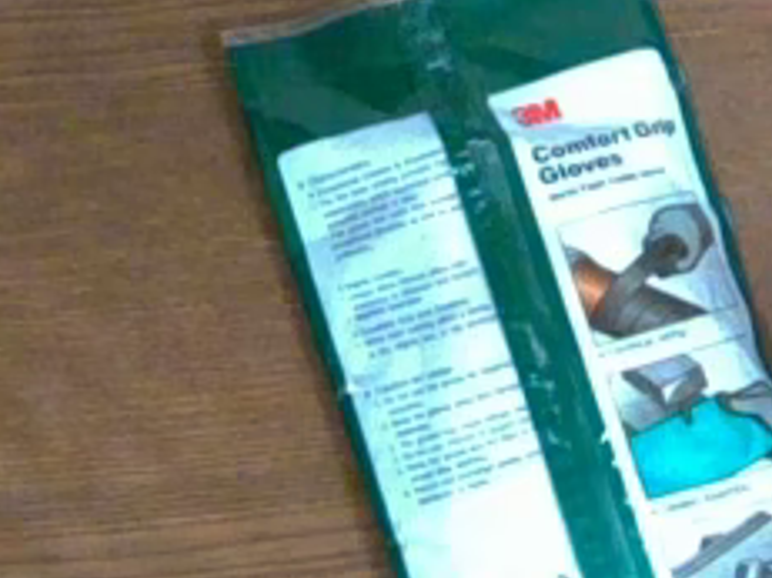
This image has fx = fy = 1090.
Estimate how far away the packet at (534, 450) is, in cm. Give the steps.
Real span ≈ 12.6 cm
Endpoints: (375, 501), (771, 376)
Span in the image = √((771 − 375)² + (501 − 376)²) = 415 px
Distance from the camera = focal length × real span ÷ span in the image = 1090 × 12.6 ÷ 415 = 33.1 cm
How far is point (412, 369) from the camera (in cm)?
33.7
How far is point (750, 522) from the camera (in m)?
0.321
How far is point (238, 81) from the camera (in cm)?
36.1
